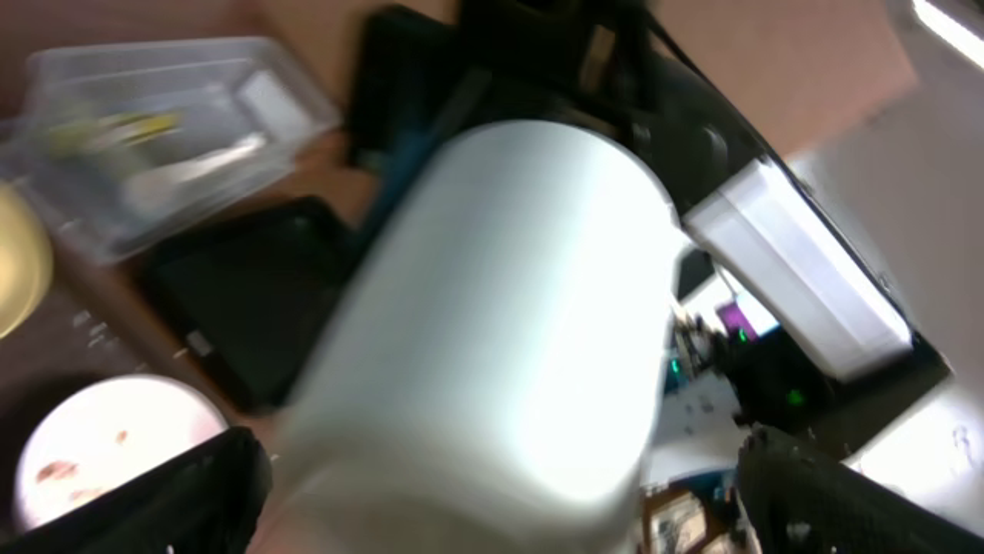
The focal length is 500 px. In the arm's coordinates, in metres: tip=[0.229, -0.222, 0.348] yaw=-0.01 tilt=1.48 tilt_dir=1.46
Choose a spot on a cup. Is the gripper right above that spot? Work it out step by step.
Cup: pixel (508, 310)
Spot straight below the gripper: below the image
Offset right in the image: about -0.021 m
Offset up in the image: about 0.008 m
Image right, in the arm's axes = (cos(yaw), sin(yaw)) = (cos(-0.01), sin(-0.01)) = (1.000, -0.010)
Image up, in the arm's axes = (-sin(yaw), cos(yaw)) = (0.010, 1.000)
Move = offset right * image right + offset up * image up = -0.021 * (1.000, -0.010) + 0.008 * (0.010, 1.000) = (-0.021, 0.008) m
New position = tip + move = (0.229, -0.222) + (-0.021, 0.008) = (0.208, -0.214) m
Length of the move = sqrt((-0.021)^2 + 0.008^2) = 0.022 m
Lined up (within 0.02 m)? 0.022 >= 0.02, so no
